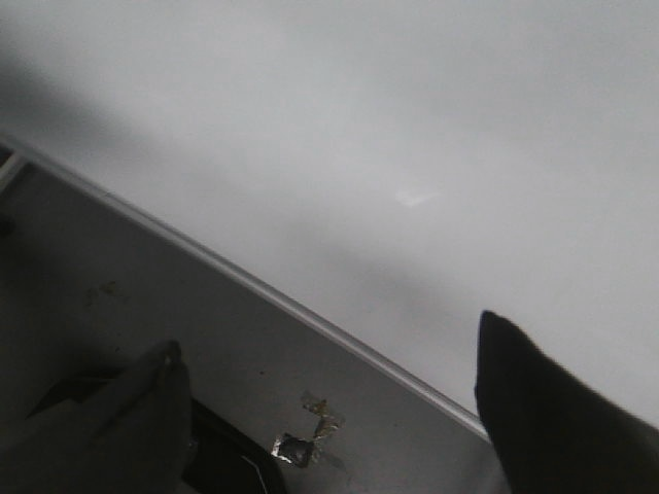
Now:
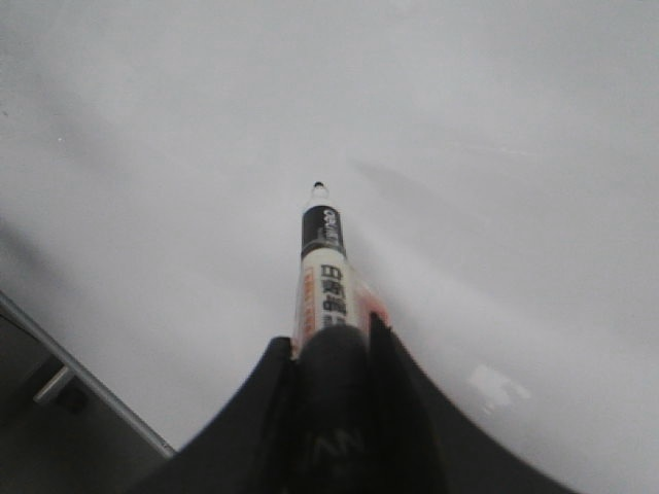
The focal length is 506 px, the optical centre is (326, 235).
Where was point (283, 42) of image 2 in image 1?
out of view
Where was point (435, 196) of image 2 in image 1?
out of view
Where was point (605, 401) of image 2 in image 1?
[498, 40]
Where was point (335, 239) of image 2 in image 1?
out of view
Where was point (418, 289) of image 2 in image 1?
out of view
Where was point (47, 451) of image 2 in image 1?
out of view
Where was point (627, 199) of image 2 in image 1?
out of view
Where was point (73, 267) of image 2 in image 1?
out of view
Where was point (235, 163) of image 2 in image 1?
out of view
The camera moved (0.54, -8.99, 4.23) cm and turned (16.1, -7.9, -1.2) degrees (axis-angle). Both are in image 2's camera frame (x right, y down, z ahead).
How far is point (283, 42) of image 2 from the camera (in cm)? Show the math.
Same point in image 1: out of view, so can't triangulate
Estimated depth: about 24.5 cm
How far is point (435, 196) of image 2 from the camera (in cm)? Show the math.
Same point in image 1: out of view, so can't triangulate
Estimated depth: about 22.4 cm
